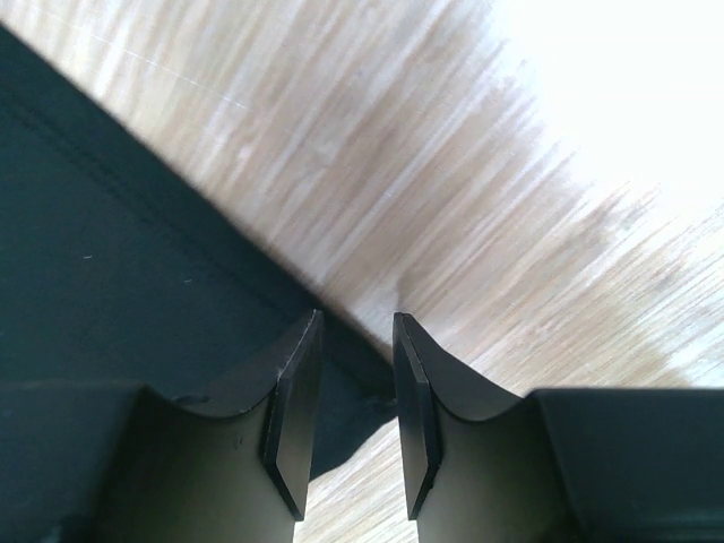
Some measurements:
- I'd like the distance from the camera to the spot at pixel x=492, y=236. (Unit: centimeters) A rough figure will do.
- 14 centimeters, roughly.
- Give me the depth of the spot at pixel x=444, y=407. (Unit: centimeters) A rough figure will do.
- Around 7 centimeters.
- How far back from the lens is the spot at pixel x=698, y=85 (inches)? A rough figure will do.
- Roughly 4 inches from the viewpoint.
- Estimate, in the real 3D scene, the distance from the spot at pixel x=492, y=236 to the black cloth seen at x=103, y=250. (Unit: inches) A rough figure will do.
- I get 5 inches.
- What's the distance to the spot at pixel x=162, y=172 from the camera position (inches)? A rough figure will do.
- It's 6 inches away.
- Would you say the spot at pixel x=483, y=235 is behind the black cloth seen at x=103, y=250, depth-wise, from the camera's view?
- no
